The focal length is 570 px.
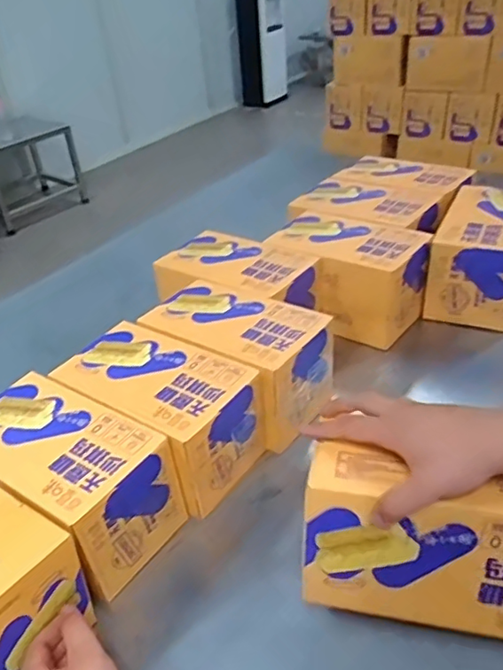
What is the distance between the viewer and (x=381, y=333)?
871mm

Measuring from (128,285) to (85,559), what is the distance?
2.022 feet

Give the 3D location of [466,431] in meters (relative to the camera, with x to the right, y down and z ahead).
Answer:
(0.166, 0.076, 0.444)

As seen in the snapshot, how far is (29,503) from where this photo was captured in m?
0.497

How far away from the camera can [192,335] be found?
703mm

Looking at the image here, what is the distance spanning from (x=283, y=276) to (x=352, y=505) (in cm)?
42.2

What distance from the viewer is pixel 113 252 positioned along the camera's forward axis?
3.354 ft

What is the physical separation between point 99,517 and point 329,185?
30.31 inches

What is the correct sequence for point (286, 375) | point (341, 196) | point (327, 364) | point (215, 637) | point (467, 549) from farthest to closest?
point (341, 196) → point (327, 364) → point (286, 375) → point (215, 637) → point (467, 549)

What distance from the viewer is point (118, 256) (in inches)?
40.46

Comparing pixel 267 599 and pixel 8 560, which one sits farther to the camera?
pixel 267 599

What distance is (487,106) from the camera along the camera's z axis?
1.657 metres

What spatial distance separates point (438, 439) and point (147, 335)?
0.386m

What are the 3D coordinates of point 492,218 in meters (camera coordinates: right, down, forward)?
(0.361, -0.171, 0.901)

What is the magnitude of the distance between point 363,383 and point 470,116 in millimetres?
1132

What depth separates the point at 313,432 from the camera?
0.519 metres

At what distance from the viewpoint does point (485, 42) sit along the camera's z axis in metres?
1.569

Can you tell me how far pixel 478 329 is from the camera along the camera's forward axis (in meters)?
0.885

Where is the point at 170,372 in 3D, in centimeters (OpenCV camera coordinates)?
(-9.3, 4.4, 64.5)

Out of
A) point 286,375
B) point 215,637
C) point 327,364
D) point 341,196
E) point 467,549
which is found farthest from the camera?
point 341,196

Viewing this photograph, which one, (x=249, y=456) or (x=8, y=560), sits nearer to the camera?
(x=8, y=560)

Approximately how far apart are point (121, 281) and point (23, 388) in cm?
42.2

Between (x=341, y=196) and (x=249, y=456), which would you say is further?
(x=341, y=196)
